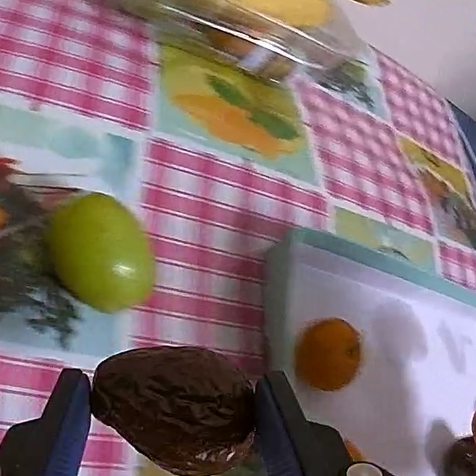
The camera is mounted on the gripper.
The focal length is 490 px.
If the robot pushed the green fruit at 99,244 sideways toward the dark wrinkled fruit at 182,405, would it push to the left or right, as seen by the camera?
right
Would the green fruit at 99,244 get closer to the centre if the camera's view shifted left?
yes
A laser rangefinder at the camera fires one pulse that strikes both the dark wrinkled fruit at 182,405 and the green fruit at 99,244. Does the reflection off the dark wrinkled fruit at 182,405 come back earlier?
yes
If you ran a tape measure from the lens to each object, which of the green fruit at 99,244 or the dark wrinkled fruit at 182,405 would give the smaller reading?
the dark wrinkled fruit
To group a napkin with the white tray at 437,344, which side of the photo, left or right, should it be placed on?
right
